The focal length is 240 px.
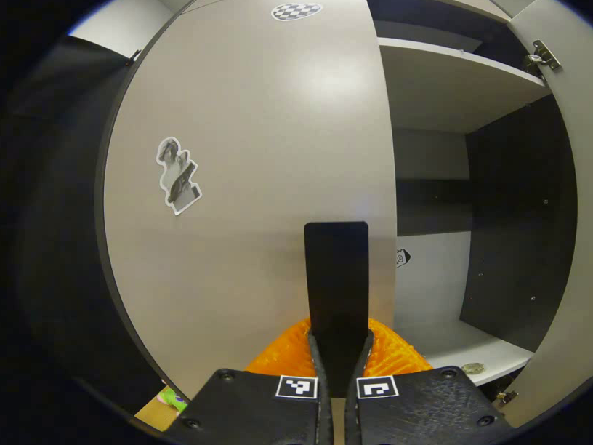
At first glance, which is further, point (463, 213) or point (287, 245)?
point (463, 213)

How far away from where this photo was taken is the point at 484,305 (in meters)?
0.29

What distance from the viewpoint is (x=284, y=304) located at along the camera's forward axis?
0.15 m

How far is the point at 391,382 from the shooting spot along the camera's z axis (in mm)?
59

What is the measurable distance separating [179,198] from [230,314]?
98mm

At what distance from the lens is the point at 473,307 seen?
0.33 m

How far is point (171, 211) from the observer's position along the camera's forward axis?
150mm

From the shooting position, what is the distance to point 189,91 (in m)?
0.14

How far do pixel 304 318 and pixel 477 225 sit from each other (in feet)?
1.23

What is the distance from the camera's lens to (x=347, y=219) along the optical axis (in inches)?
5.48

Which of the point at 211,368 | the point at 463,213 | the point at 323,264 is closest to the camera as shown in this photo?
the point at 323,264

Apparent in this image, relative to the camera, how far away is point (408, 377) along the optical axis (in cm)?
6.0

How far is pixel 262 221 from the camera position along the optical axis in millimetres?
146

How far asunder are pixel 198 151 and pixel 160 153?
0.117 feet

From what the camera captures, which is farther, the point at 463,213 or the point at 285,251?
the point at 463,213

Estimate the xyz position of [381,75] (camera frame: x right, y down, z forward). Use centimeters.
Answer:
(5.5, -12.1, 12.9)

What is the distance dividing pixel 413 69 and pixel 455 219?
1.029 feet

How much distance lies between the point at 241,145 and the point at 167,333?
0.610 ft

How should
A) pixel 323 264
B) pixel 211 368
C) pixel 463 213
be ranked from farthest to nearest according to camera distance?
1. pixel 463 213
2. pixel 211 368
3. pixel 323 264

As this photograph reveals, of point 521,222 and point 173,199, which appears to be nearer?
point 173,199

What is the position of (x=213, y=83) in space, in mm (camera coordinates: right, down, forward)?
(-70, -117, 141)

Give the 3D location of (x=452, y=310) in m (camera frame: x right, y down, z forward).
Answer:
(0.309, 0.215, 0.369)

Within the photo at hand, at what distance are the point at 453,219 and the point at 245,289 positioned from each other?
0.39 m
